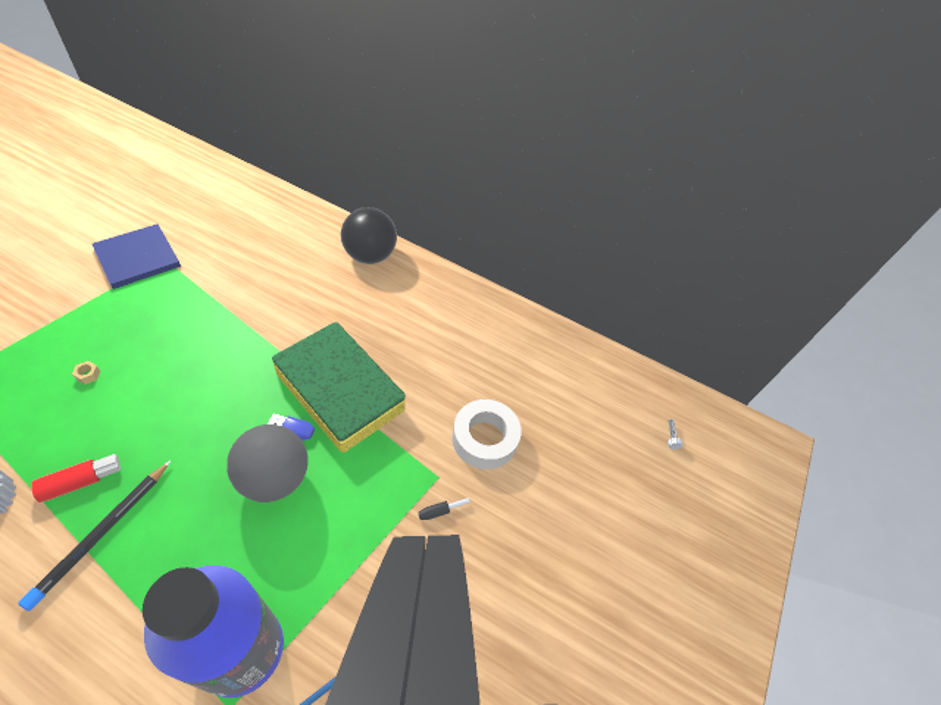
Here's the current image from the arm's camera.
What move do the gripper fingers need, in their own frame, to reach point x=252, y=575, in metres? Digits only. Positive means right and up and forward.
-0.142, -0.160, 0.248

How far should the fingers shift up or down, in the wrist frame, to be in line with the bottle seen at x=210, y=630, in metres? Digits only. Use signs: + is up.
-0.116

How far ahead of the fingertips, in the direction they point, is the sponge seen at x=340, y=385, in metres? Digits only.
0.340

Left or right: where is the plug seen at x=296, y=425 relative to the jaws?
left

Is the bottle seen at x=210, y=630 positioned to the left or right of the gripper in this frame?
left

